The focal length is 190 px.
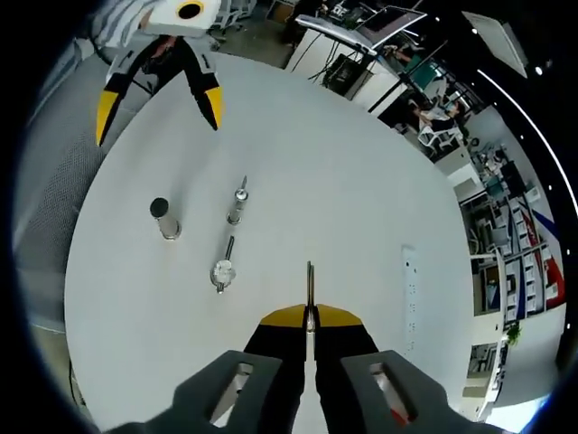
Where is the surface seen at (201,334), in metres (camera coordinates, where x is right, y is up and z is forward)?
(-0.109, -0.125, 0.164)

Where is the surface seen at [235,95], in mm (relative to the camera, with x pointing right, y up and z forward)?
(-132, 254, 308)

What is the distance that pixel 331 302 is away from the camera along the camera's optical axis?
249 millimetres

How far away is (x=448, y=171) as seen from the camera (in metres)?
2.493

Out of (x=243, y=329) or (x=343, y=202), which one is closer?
(x=243, y=329)

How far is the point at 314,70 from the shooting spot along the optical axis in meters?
1.557

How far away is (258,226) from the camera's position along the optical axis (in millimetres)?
241

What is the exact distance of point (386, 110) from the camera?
197.3cm

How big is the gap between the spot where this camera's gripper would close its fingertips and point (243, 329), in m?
0.112

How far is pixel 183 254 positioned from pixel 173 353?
11.9 cm

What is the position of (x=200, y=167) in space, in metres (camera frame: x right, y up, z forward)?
(-0.139, 0.074, 0.231)

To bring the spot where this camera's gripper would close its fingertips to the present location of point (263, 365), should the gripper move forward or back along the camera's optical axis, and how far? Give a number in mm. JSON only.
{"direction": "back", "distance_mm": 76}

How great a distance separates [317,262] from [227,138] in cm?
23.3

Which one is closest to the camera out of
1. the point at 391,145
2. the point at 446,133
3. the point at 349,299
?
the point at 349,299

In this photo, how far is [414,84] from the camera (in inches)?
45.52

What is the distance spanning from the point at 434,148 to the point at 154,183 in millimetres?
3811

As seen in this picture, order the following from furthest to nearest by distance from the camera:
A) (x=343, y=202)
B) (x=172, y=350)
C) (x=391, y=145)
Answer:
(x=391, y=145) → (x=343, y=202) → (x=172, y=350)

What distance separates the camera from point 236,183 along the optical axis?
248mm

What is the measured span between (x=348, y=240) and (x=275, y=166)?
0.162 metres

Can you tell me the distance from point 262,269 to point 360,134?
1.359ft

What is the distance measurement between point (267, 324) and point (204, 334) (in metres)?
0.144

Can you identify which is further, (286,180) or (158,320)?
(286,180)

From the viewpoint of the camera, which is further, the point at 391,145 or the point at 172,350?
the point at 391,145

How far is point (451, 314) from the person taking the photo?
0.395m

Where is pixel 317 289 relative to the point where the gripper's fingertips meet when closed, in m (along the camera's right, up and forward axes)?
(0.018, -0.030, 0.121)

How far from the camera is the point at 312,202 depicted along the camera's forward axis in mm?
294

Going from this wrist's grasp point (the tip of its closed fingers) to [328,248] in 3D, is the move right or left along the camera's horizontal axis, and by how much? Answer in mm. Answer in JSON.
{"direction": "right", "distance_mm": 36}
